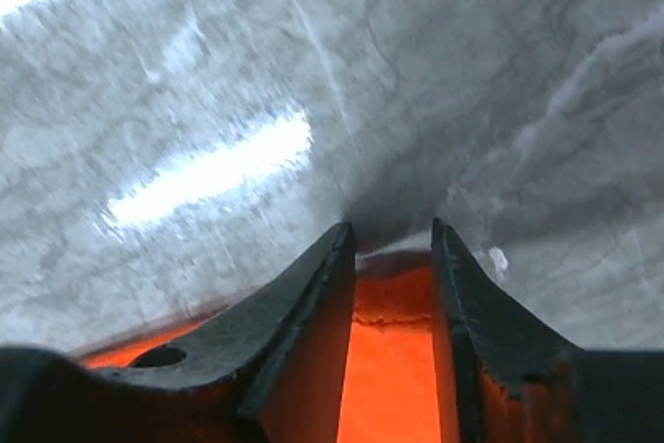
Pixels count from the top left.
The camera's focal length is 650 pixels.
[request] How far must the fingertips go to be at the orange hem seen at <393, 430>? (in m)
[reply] roughly 0.065 m
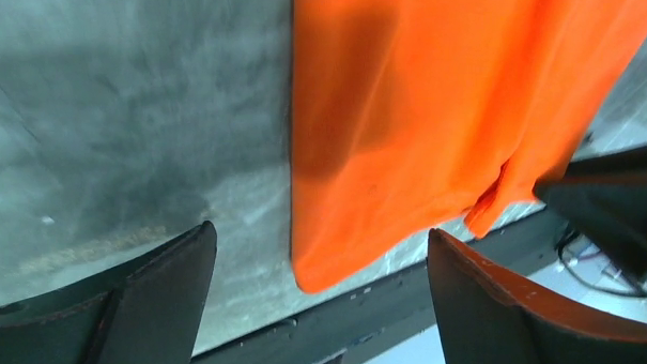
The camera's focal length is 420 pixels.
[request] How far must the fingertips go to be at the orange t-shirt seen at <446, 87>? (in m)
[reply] roughly 0.080 m
